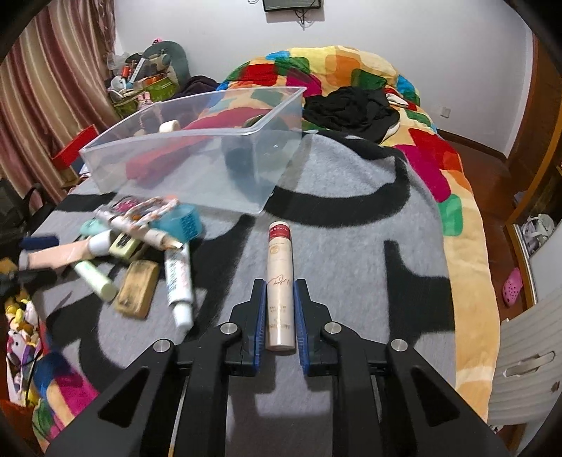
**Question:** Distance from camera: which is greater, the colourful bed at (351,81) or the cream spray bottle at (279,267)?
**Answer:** Farther: the colourful bed

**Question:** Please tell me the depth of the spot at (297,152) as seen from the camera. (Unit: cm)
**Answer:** Roughly 24.0 centimetres.

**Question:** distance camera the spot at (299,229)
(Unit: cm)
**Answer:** I'd say 16.1 centimetres.

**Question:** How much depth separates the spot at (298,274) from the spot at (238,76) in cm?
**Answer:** It's 54.3 centimetres deeper.

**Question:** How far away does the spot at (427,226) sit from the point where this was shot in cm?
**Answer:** I'd estimate 15.1 centimetres.

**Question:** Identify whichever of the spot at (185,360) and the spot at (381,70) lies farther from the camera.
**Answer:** The more distant is the spot at (381,70).

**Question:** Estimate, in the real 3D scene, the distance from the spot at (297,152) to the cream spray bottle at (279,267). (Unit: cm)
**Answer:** The distance is about 16.3 centimetres.

